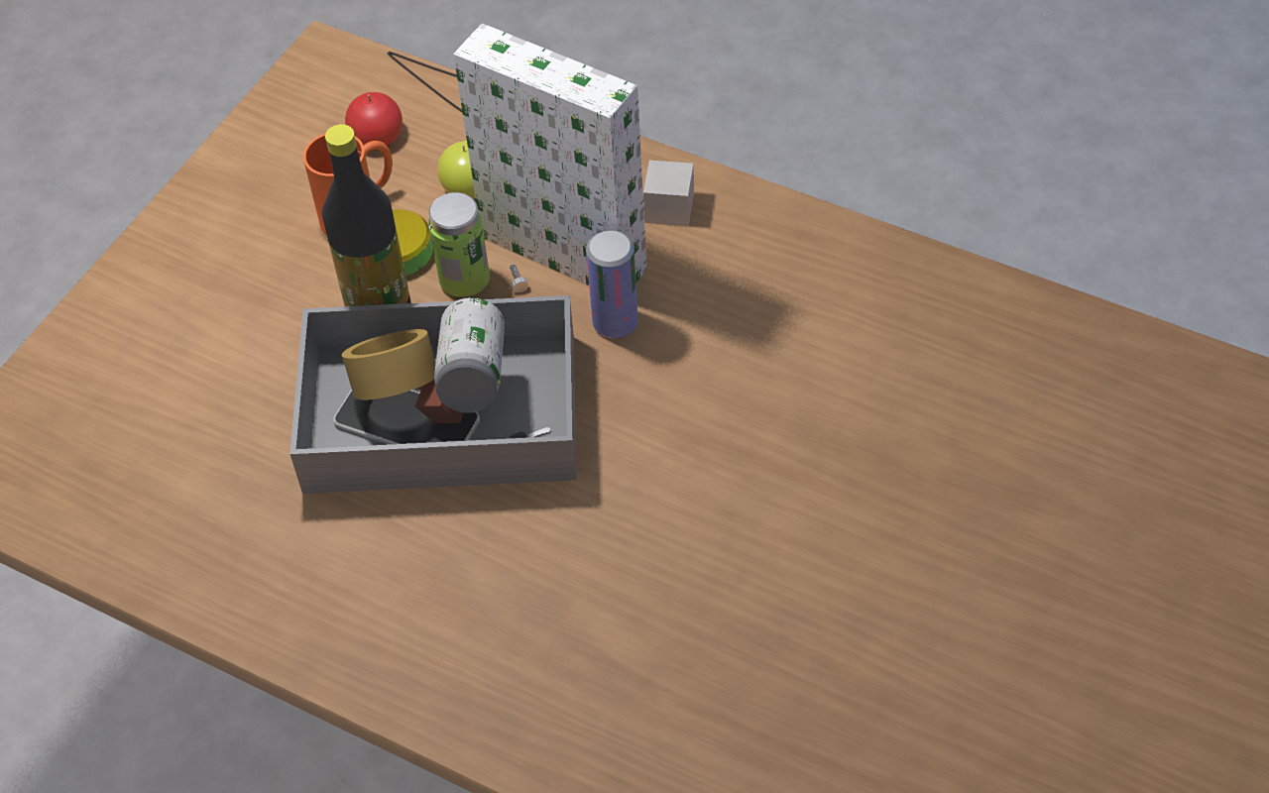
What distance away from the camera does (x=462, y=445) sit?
2.036 metres

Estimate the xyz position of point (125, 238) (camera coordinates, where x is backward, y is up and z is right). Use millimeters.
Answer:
(-2334, 192, -618)

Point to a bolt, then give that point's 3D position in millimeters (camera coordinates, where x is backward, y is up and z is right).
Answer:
(518,281), at (-2244, 135, -136)

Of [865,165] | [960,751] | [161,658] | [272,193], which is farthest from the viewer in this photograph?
[865,165]

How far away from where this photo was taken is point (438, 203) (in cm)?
218.0

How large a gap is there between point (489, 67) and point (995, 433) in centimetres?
68.0

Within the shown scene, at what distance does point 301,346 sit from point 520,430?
10.21 inches

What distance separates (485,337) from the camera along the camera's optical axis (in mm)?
2062

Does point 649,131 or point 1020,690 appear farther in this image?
point 649,131

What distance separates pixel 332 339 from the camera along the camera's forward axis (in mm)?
2194

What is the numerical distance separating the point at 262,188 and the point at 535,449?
576 mm

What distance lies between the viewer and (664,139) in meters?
3.624

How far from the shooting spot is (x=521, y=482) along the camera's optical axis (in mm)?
2095

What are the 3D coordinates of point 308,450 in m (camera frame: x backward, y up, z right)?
(-2.040, -0.057, -0.346)

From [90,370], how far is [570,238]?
573mm

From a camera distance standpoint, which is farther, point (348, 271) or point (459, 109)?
point (459, 109)

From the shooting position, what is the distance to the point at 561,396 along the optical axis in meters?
2.160

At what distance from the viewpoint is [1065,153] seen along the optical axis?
11.691ft
